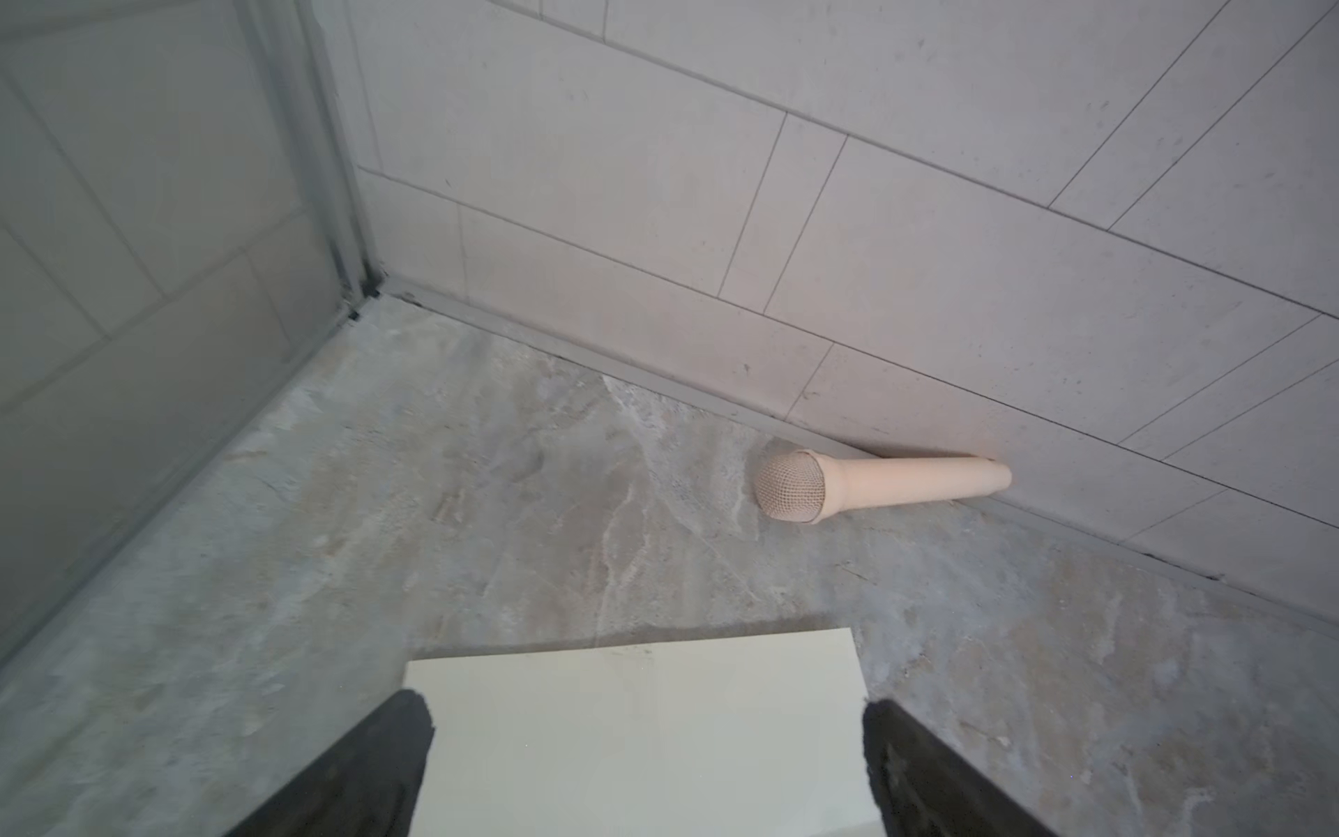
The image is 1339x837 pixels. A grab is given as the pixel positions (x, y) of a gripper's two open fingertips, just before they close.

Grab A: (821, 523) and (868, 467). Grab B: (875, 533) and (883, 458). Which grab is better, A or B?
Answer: B

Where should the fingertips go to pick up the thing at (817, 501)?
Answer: [[863, 454], [927, 527]]

